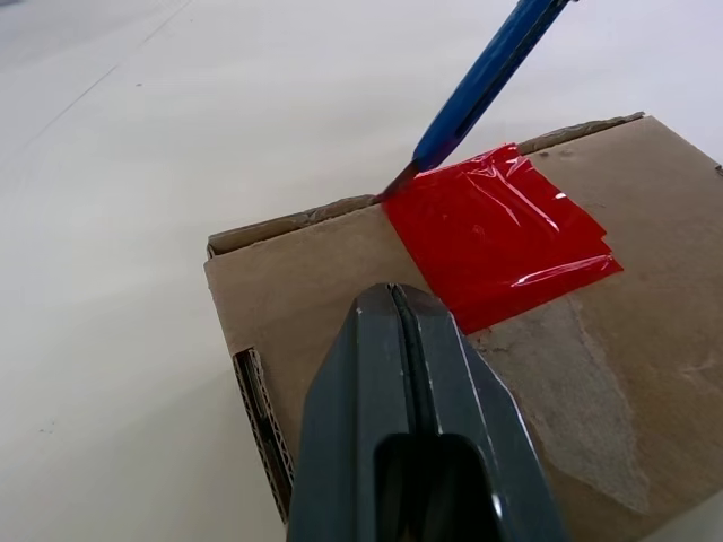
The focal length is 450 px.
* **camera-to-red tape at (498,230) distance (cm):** 11.7
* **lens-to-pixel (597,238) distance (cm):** 11.4
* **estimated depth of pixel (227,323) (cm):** 10.2
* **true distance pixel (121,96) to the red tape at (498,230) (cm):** 21.6
